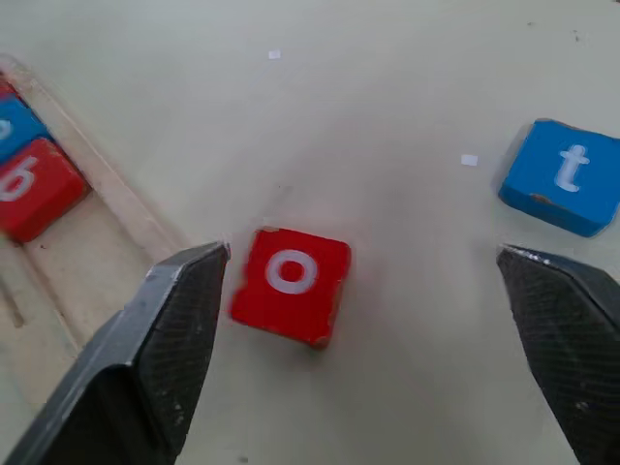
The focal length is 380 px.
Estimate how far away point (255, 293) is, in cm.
10.9
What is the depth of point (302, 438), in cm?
9.5
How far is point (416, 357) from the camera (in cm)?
10.0
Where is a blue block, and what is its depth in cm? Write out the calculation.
Location: (563, 179)
Endpoints: (549, 222), (586, 132)
Size in pixels = sqrt((586 - 549)^2 + (222 - 132)^2) = 97 px
Real size: about 3.0 cm
Distance = focal length * real size / size in pixels = 380 * 3.0 / 97 = 11.8 cm
